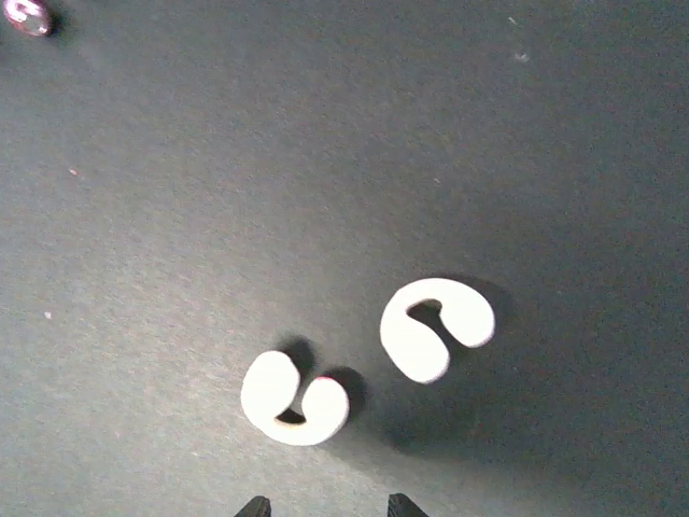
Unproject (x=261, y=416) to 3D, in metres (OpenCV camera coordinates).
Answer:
(-0.023, 0.044, 0.128)

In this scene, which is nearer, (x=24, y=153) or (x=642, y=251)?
(x=642, y=251)

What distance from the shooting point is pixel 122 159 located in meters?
0.142

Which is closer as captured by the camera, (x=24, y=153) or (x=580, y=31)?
(x=580, y=31)

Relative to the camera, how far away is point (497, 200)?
125 millimetres

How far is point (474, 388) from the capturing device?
0.126 metres

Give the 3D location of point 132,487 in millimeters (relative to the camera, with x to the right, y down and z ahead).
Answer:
(-67, 73, 143)

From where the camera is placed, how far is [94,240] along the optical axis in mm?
144

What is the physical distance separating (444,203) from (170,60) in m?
0.093

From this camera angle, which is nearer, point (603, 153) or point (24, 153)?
point (603, 153)

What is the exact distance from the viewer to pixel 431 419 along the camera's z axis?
0.420 feet

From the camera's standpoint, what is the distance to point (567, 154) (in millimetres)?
122

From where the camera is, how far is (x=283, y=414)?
134mm

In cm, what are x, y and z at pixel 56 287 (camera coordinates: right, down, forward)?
(-9.4, 0.9, 14.7)

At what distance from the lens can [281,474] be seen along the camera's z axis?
135mm

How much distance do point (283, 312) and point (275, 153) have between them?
46 mm

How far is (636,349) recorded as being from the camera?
12.0 cm

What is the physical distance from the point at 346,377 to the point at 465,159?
68 mm

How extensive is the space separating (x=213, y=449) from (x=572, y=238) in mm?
117

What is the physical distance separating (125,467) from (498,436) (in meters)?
0.114

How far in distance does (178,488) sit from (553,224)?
133mm
